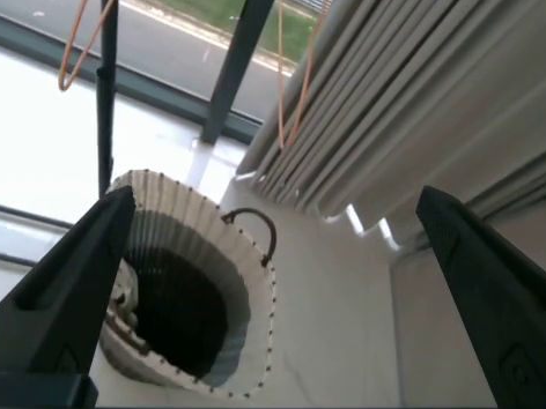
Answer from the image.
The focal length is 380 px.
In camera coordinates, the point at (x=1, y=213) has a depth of 100.9 cm.
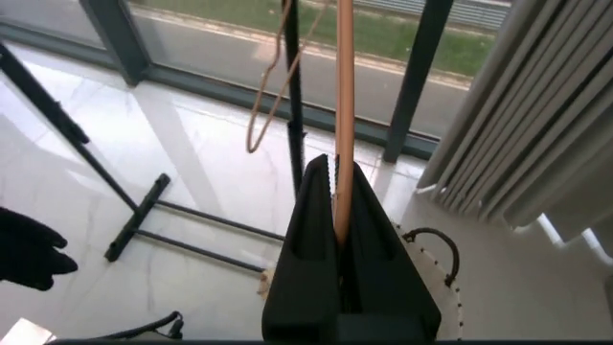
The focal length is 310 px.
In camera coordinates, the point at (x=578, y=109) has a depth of 81.5 cm.
